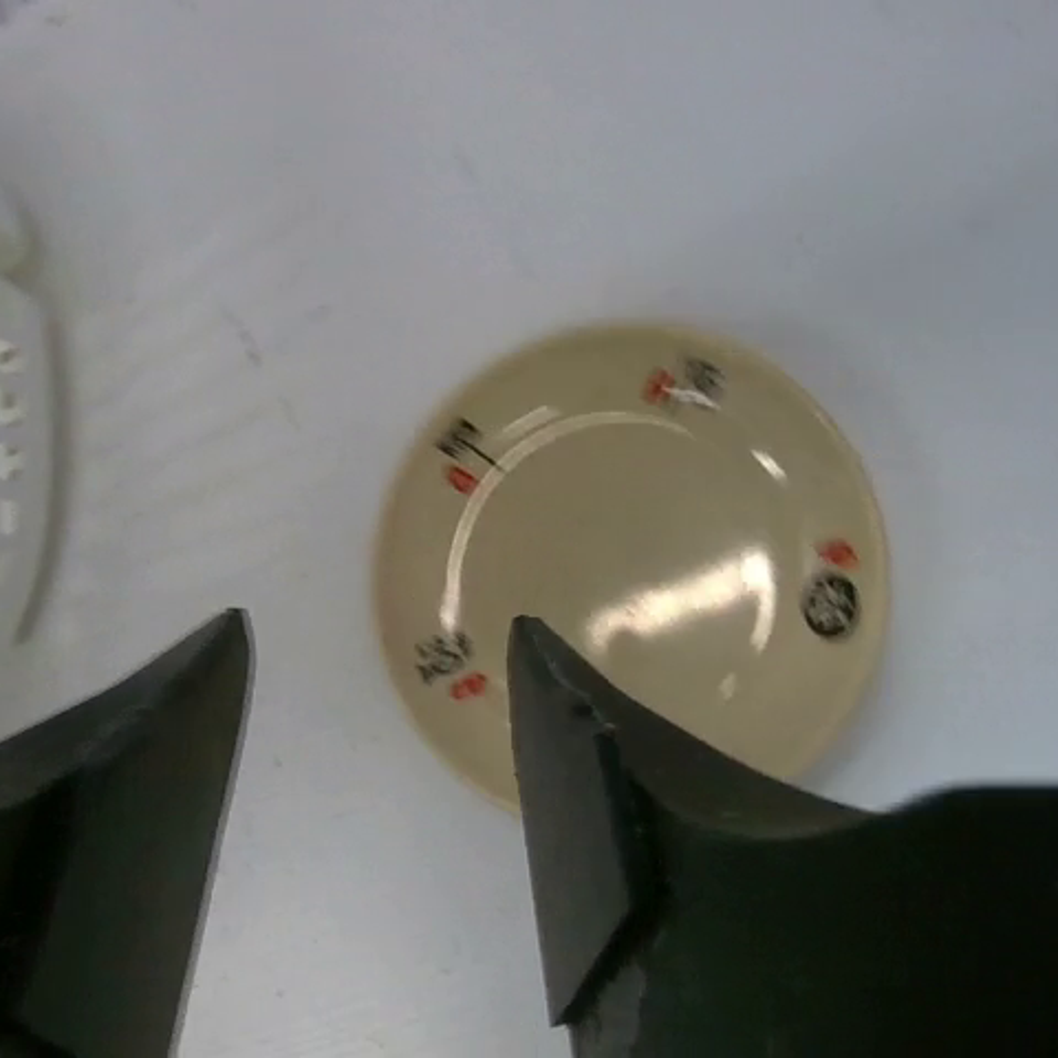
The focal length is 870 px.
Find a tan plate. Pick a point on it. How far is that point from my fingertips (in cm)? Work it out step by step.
Where the fingertips would meet: pixel (378, 638), depth ≈ 14.9 cm
Tan plate: pixel (660, 552), depth ≈ 27.5 cm
Forward = object depth - fingertip depth = 27.5 - 14.9 = 12.6 cm
Right of the fingertips ≈ 8.4 cm
Down from the fingertips ≈ -1.3 cm
Total distance = √(forward² + right² + down²) = √(12.6² + 8.4² + (-1.3)²) = 15.2 cm
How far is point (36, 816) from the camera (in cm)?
6.7
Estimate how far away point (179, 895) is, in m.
0.104
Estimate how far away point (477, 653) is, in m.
0.297
